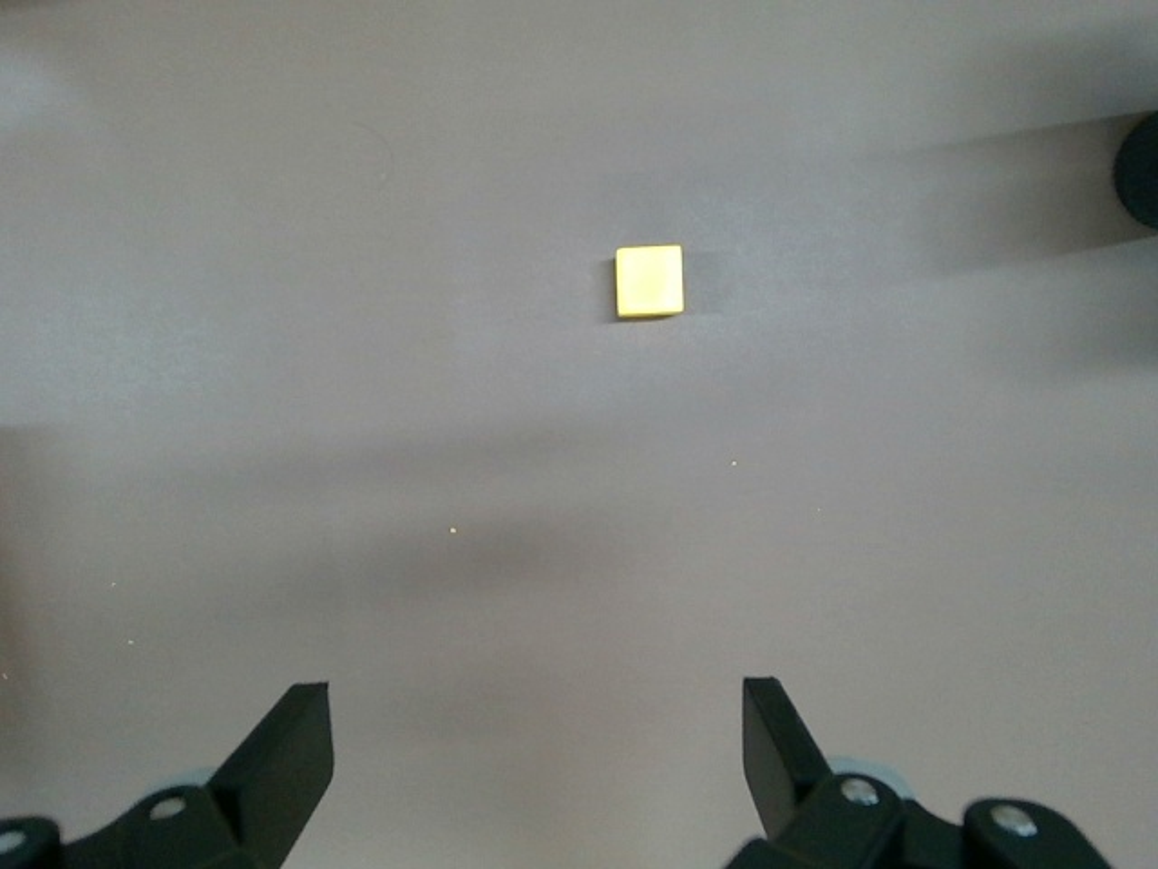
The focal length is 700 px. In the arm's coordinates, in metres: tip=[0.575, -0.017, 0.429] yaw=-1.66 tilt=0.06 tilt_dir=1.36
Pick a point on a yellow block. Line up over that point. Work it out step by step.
Yellow block: at (650, 281)
Spot straight below the gripper: (595, 452)
Offset right in the picture ≈ 0.045 m
Offset up in the picture ≈ 0.137 m
Picture right, in the arm's axes = (cos(yaw), sin(yaw)) = (cos(-1.66), sin(-1.66)) = (-0.089, -0.996)
Picture up, in the arm's axes = (-sin(yaw), cos(yaw)) = (0.996, -0.089)
Move = offset right × picture right + offset up × picture up = 0.045 × (-0.089, -0.996) + 0.137 × (0.996, -0.089) = (0.132, -0.057) m
Goal = tip + move = (0.575, -0.017) + (0.132, -0.057) = (0.707, -0.074) m
Length of the move = √(0.132² + (-0.057)²) = 0.144 m
Lined up before moving (within 0.02 m)? 0.144 ≥ 0.02, so no
